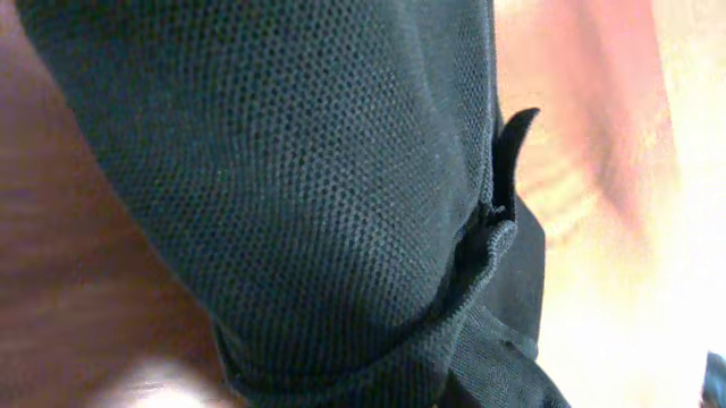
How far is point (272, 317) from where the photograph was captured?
6.2cm

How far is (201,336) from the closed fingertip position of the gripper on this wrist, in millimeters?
49

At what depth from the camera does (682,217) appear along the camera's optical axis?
72.3cm

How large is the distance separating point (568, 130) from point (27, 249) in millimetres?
371

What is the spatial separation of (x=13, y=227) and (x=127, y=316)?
0.033 m

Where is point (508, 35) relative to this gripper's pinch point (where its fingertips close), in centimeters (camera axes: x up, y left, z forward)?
(15.7, -10.5, 17.1)

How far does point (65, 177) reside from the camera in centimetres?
8.9

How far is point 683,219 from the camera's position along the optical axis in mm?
730

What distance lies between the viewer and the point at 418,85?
0.205 feet

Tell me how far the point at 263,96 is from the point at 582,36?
453mm

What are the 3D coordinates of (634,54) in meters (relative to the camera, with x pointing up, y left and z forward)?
(0.232, -0.416, 0.564)

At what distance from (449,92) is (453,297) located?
0.143 ft

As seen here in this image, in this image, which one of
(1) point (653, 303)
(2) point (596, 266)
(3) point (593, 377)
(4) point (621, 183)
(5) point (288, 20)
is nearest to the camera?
(5) point (288, 20)

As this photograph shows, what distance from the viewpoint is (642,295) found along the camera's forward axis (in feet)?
1.506

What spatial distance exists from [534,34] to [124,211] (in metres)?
0.321

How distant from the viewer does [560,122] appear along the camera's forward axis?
0.322m

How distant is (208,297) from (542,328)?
0.846 feet

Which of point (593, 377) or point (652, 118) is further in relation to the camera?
point (652, 118)

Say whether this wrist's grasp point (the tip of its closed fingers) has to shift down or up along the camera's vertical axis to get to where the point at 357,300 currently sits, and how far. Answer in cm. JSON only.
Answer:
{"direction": "up", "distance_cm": 1.8}

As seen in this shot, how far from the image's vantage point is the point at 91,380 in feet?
0.292

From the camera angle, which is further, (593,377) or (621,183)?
(621,183)

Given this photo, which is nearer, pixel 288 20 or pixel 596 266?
pixel 288 20

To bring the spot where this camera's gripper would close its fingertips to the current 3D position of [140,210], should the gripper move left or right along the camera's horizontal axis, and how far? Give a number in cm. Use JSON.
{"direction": "left", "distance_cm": 3.5}

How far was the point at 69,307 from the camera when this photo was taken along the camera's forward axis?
0.088 m

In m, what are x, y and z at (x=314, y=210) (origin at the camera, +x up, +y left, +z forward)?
(-0.001, 0.008, 0.056)

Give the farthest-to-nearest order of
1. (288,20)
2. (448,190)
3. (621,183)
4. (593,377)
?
(621,183) → (593,377) → (448,190) → (288,20)

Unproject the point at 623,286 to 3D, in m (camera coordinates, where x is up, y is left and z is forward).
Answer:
(-0.091, -0.286, 0.405)
